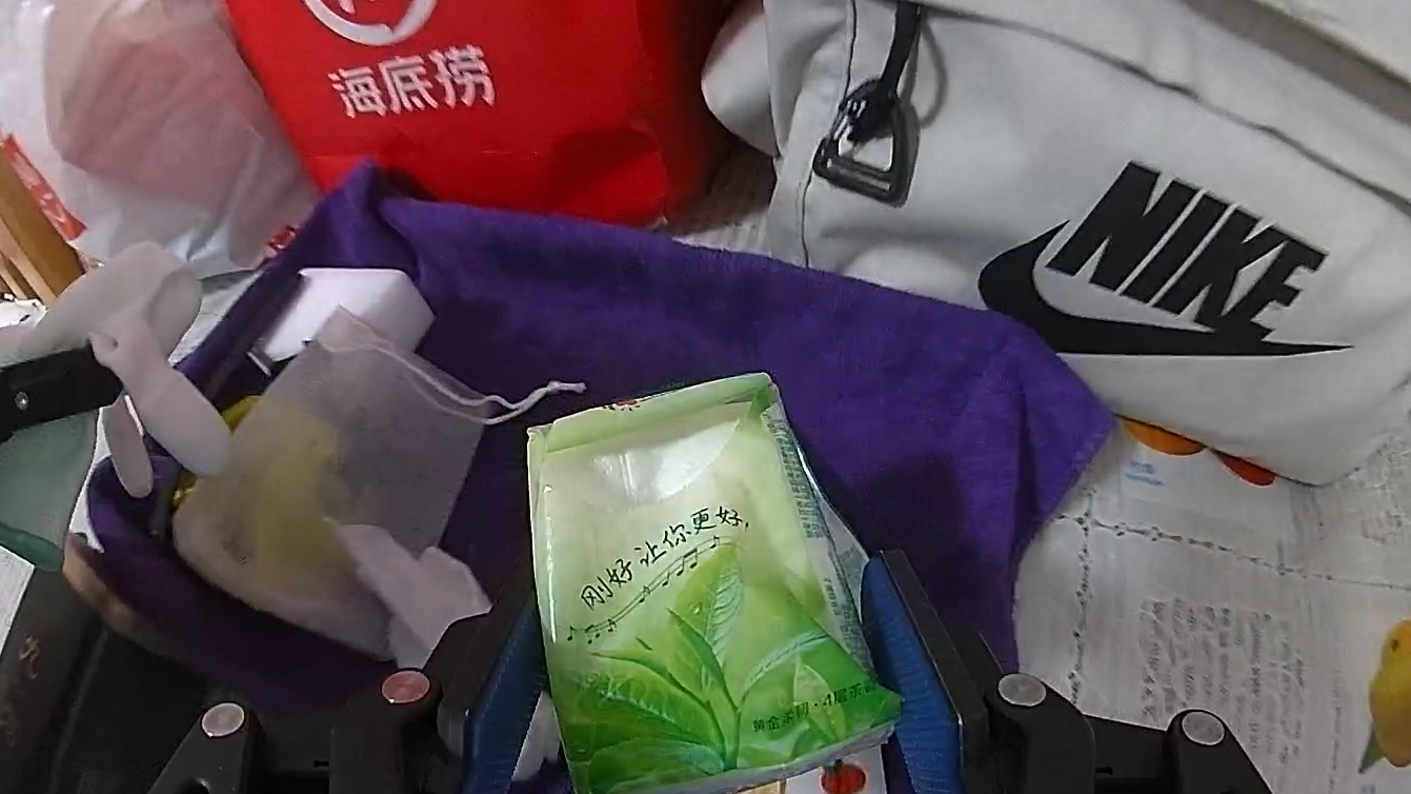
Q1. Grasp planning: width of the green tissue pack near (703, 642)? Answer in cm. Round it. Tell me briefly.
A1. 5 centimetres or so.

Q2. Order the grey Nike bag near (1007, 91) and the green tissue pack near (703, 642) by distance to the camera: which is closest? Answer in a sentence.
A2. The green tissue pack is nearer.

